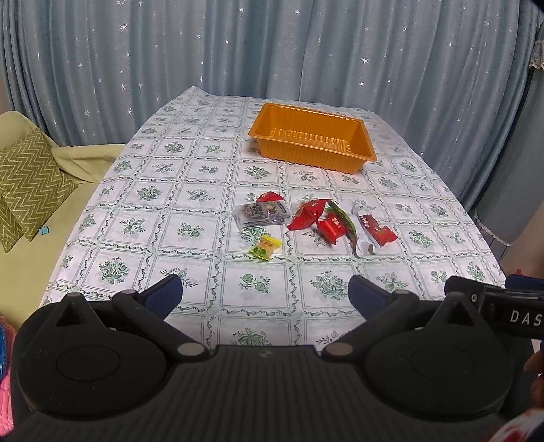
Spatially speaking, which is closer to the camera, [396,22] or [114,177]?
[114,177]

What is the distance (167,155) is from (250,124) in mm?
264

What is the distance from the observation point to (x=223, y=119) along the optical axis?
70.1 centimetres

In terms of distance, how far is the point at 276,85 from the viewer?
0.890 metres

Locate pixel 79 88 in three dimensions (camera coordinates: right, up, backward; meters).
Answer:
(-0.851, 0.583, -0.822)

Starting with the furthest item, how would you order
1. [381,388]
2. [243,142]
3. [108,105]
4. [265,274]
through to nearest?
[108,105] > [243,142] > [265,274] > [381,388]

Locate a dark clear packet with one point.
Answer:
[262,215]

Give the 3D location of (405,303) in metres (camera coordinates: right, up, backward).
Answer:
(0.053, -0.034, -0.082)

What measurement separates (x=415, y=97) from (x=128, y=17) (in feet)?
4.200

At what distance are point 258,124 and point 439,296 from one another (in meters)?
0.491

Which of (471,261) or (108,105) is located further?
(108,105)

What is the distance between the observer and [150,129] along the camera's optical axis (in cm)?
63.0

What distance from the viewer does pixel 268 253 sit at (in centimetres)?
35.2

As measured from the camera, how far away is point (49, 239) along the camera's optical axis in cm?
71.0

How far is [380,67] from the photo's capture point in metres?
0.816

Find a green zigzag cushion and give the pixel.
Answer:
(27, 184)

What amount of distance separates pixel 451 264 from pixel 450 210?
0.186 meters

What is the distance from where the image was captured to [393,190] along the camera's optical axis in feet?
1.680

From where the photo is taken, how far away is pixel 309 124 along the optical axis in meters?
0.647

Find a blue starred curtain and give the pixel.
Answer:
(272, 48)

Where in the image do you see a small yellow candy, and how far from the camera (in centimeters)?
(266, 248), 35.4 centimeters

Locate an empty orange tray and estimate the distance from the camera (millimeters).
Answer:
[311,116], 634 millimeters
